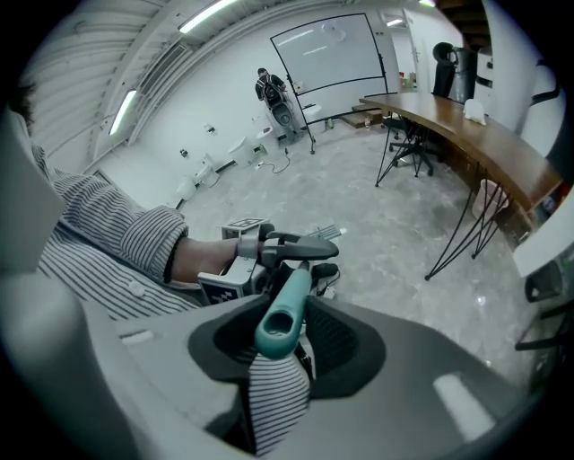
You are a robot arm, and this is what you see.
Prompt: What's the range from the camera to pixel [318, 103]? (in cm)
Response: Roughly 231.4 centimetres

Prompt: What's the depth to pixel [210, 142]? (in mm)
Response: Roughly 2888 millimetres

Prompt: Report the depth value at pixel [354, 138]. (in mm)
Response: Roughly 1738 millimetres

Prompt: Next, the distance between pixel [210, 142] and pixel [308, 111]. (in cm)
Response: Roughly 252.1 centimetres

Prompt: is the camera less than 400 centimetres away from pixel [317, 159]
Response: Yes

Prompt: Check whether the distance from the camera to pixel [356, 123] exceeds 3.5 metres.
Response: No

